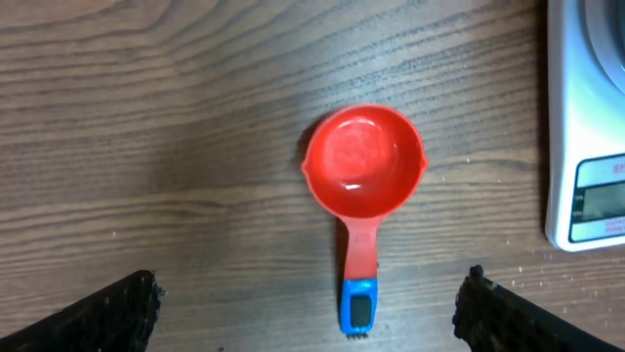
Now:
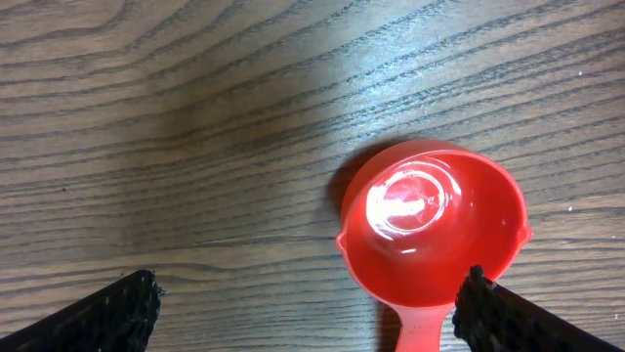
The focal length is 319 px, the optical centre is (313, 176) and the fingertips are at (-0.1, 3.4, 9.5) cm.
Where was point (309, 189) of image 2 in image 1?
[285, 143]
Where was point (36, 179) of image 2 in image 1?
[89, 135]
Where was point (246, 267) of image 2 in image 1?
[239, 203]
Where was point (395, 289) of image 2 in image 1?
[344, 206]
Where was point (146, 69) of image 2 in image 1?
[174, 58]
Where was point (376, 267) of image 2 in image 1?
[331, 190]
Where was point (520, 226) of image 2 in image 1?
[421, 158]
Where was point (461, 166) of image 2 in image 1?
[383, 119]
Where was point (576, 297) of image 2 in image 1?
[478, 227]
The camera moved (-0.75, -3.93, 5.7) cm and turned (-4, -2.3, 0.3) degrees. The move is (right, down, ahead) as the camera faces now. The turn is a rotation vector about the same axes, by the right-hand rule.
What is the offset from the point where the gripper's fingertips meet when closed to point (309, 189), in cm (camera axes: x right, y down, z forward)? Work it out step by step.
Same point in image 1: (285, 143)
Lens distortion: small
Without the rotation = (285, 143) rotated by (4, 2.3, -0.3) degrees = (297, 121)
Disparity in y = 121 − 189 = -68 px
Pixels from centre = 121 − 176 = -55 px
Depth = (focal length × move down − pixels from centre × move ahead) ÷ disparity = (319 × (-3.93) − (-55) × 5.7) ÷ (-68) = (-1253.67 − (-313.5)) ÷ (-68) = -940.17 ÷ (-68) = 13.8 cm
Right of the camera = (x − centre x) × depth ÷ focal length = (309 − 313) × 13.8 ÷ 319 = -0.2 cm
Down from the camera = (y − centre y) × depth ÷ focal length = (189 − 176) × 13.8 ÷ 319 = 0.6 cm
From the fingertips = (right, down, depth) − fingertips = (-0.2, 0.6, 13.8) − (-0.1, 3.4, 9.5) = (-0.1, -2.8, 4.3) cm
If I closed now, would that point be between the fingertips? no
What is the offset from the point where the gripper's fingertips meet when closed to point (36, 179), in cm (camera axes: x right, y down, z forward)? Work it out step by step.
Same point in image 1: (89, 135)
Lens distortion: small
Without the rotation = (89, 135) rotated by (4, 2.3, -0.3) degrees = (105, 115)
Disparity in x = 105 − 36 = 69 px
Pixels from centre = 105 − 313 = -208 px
Depth = (focal length × move right − pixels from centre × move ahead) ÷ disparity = (319 × (-0.75) − (-208) × 5.7) ÷ 69 = (-239.25 − (-1185.6)) ÷ 69 = 946.35 ÷ 69 = 13.7 cm
Right of the camera ≈ -12.1 cm
Down from the camera ≈ 0.1 cm
From the fingertips = (right, down, depth) − fingertips = (-12.1, 0.1, 13.7) − (-0.1, 3.4, 9.5) = (-12.0, -3.3, 4.2) cm
If I closed now, would that point be between the fingertips? no
